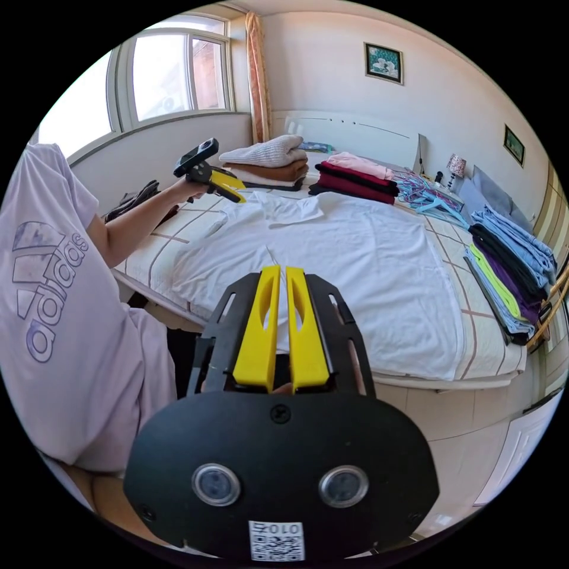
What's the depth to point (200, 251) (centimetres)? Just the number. 43.3
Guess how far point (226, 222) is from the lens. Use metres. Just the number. 0.516
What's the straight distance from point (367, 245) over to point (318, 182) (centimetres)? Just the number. 39.3
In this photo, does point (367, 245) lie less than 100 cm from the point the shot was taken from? Yes
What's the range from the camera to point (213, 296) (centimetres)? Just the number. 37.9
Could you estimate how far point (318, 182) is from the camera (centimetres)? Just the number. 61.1
